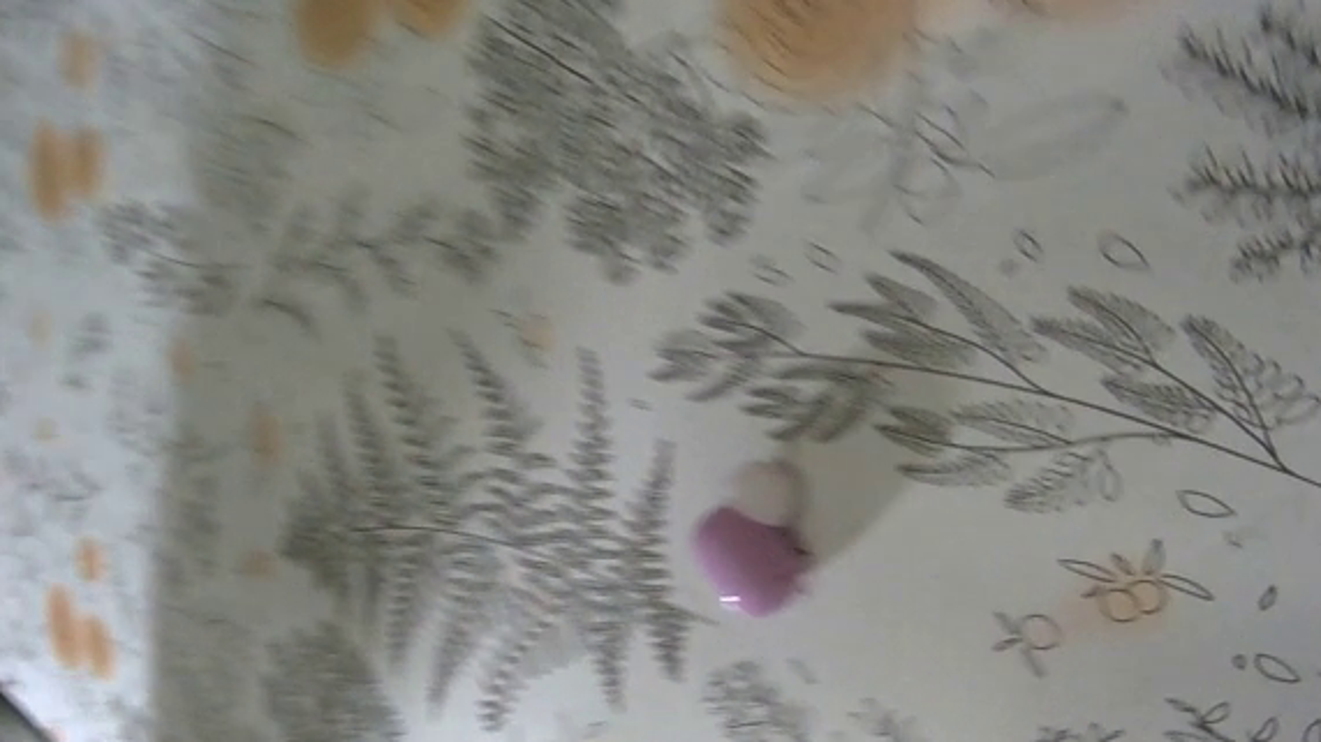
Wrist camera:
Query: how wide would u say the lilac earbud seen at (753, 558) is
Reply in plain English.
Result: Around 1.9 cm, I'd say.
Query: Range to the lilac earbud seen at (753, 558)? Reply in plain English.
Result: Depth: 15.9 cm.
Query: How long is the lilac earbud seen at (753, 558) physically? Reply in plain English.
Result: Around 2.9 cm long.
